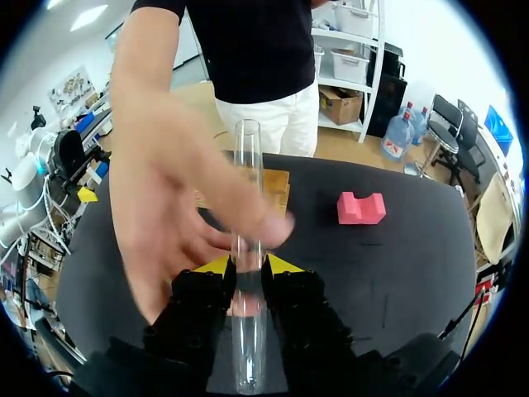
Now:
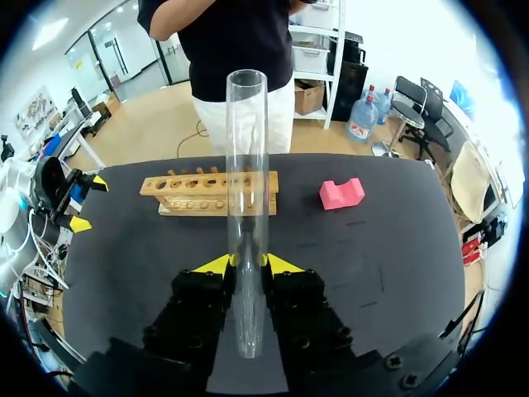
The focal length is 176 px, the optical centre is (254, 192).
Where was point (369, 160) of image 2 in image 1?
[396, 176]
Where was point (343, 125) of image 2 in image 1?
[378, 141]
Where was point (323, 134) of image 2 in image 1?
[357, 147]
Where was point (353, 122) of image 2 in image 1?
[388, 139]
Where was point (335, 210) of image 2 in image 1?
[351, 226]
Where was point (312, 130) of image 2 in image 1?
[345, 141]
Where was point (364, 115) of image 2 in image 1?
[400, 132]
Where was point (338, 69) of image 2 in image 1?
[377, 81]
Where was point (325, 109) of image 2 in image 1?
[361, 122]
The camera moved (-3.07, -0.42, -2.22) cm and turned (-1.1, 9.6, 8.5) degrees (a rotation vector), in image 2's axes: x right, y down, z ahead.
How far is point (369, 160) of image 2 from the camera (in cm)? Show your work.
Same point in image 1: (396, 176)
Lens distortion: too large to triangulate
Estimated depth ≈ 38.0 cm
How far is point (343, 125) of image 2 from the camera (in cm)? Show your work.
Same point in image 1: (378, 141)
Lens distortion: too large to triangulate
Estimated depth ≈ 161.9 cm
